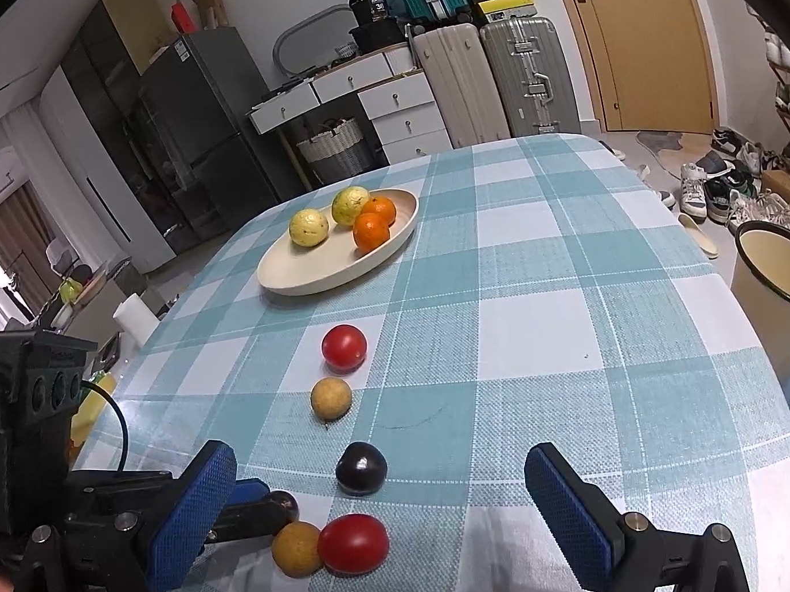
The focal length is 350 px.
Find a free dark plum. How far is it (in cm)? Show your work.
Pixel: (362, 470)
Endpoints: (340, 458), (383, 484)
Span in pixels = √((383 - 340)² + (484 - 458)²) = 50 px
Real span ≈ 2.6 cm
Depth = focal length × real span / span in pixels = 350 × 2.6 / 50 = 18.2 cm
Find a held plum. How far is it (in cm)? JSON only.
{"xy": [284, 503], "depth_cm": 17.4}
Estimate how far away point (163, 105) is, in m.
1.53
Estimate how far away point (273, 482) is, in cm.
20.5
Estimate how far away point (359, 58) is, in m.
1.27
